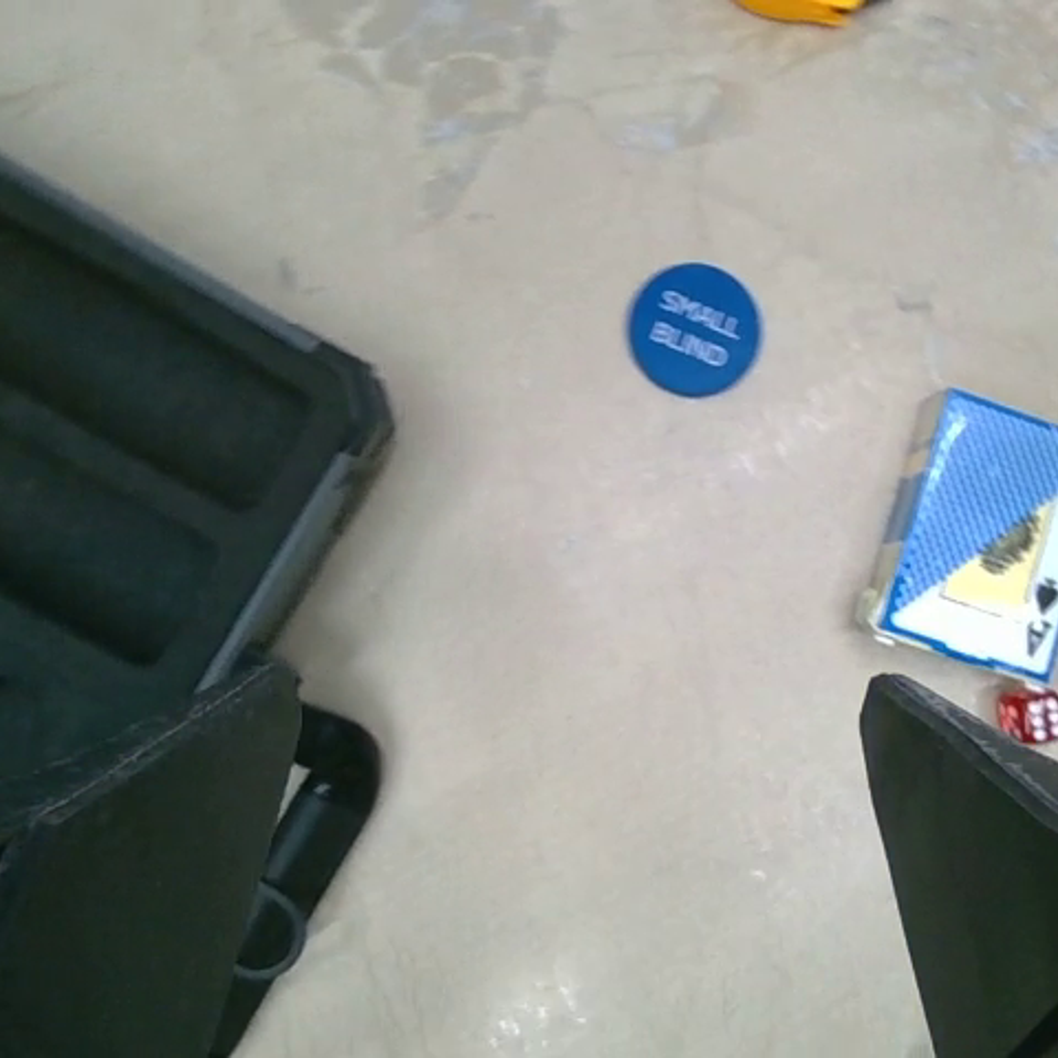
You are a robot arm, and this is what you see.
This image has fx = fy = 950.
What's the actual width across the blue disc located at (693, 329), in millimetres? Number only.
48

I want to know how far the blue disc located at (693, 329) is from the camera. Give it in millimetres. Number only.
344

